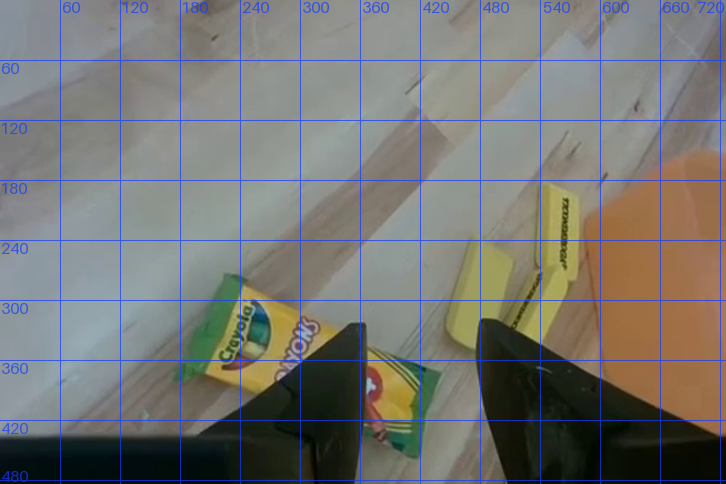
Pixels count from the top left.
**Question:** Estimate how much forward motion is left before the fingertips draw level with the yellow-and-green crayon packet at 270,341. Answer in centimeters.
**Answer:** 5.1 cm

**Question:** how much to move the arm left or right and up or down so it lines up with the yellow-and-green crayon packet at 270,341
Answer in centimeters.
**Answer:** left by 5.2 cm / down by 3.0 cm

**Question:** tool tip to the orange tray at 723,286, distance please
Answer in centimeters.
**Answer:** 29.7 cm

